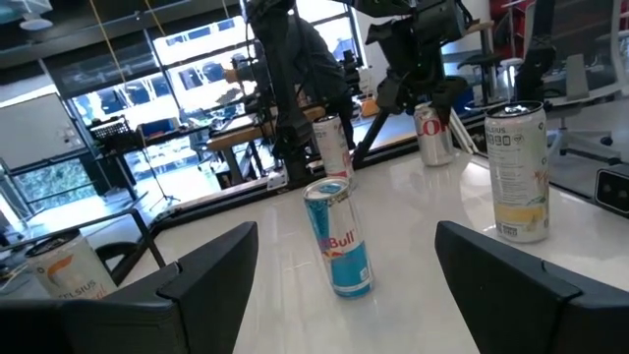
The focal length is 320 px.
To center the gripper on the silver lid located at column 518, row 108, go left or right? Right.
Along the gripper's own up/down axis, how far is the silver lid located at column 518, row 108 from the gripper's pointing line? 0.5 inches up.
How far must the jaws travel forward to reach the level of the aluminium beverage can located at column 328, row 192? 8.4 inches.
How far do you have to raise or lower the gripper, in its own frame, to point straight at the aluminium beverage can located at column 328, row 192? 2.8 inches down.
